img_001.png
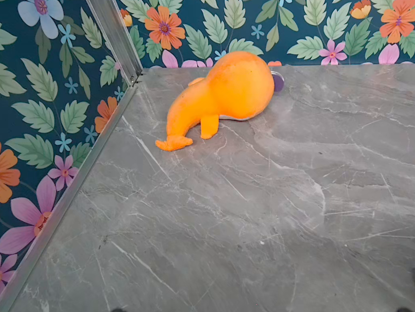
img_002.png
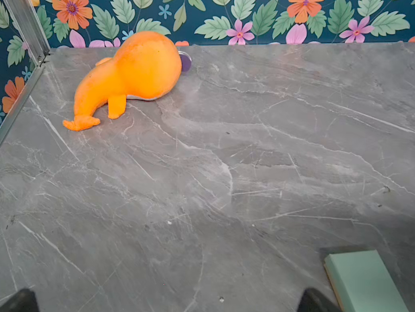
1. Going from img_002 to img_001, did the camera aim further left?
Yes.
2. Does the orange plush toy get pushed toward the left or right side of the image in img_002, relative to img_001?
Left.
